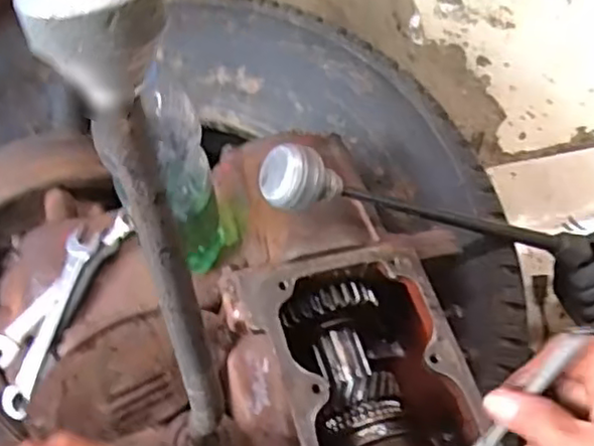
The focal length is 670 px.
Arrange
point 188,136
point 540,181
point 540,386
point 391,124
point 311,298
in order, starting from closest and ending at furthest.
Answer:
1. point 540,386
2. point 188,136
3. point 311,298
4. point 391,124
5. point 540,181

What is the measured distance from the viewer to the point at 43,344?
0.525 metres

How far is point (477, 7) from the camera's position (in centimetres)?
96.8

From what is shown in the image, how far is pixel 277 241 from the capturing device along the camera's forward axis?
544 mm

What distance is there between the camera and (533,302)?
82.6cm

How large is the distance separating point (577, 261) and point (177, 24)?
19.42 inches

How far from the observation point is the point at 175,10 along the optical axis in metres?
0.740

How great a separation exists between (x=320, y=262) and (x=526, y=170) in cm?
46.9

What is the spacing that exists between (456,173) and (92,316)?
0.368 m

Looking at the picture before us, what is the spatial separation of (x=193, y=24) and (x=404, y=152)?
0.271 metres

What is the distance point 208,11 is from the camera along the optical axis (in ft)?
2.423

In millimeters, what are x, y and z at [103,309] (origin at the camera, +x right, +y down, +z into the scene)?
(-161, 72, 554)

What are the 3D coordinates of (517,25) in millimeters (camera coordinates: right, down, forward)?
(312, -278, 957)

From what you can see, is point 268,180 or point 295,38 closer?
point 268,180

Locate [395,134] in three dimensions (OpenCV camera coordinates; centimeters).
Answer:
(10.0, -9.0, 68.5)

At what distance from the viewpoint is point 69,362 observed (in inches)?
18.54

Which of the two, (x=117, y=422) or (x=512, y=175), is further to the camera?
(x=512, y=175)

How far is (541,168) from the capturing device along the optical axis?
89.6 cm

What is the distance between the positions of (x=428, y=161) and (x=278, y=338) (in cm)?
27.7

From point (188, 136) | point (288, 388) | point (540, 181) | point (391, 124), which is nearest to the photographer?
point (188, 136)

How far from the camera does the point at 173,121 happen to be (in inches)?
16.36

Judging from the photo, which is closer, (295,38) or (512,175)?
(295,38)

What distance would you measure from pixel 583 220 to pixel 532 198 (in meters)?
0.069
